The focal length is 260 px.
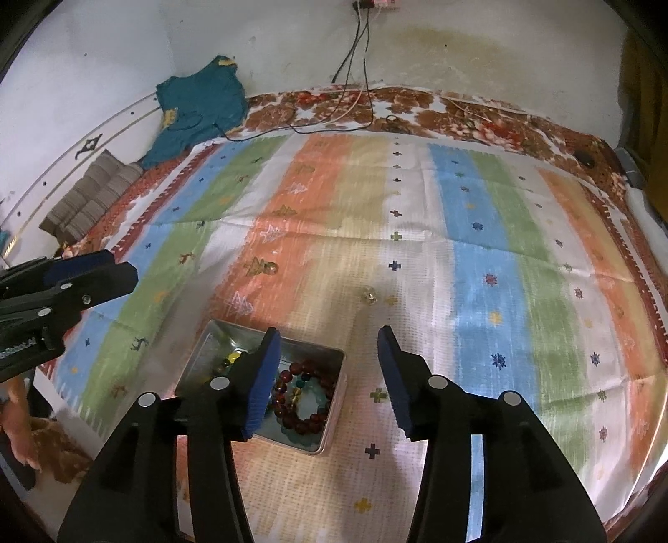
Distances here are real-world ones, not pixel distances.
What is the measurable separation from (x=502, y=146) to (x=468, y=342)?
2.229 feet

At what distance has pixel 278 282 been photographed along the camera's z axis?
340mm

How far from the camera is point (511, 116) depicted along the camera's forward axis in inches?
24.93

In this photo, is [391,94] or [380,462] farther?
[391,94]

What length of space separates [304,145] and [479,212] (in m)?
0.450

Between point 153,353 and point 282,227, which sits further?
point 282,227

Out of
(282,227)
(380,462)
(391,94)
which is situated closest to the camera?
(380,462)

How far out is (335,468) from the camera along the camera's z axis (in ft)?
0.615

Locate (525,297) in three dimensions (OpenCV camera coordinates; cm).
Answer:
(27.2, 3.4, 28.7)

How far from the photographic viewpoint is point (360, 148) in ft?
1.861

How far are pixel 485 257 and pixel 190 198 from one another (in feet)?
1.952

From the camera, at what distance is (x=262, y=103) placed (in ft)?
2.748

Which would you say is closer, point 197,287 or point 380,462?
point 380,462

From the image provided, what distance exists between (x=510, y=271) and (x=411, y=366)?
32.6 cm

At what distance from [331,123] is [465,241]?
56.2 centimetres

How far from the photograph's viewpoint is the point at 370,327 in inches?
11.31

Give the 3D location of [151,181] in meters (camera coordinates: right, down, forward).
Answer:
(-0.557, -0.280, 0.608)

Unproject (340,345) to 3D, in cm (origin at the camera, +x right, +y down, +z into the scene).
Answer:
(0.8, 8.0, 27.9)

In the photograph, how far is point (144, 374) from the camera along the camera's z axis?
247 millimetres

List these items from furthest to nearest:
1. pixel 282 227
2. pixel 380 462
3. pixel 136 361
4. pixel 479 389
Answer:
pixel 282 227, pixel 136 361, pixel 479 389, pixel 380 462

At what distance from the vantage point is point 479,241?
0.356 m

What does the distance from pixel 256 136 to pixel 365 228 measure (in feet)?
1.791

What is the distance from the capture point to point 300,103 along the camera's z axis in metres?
0.808
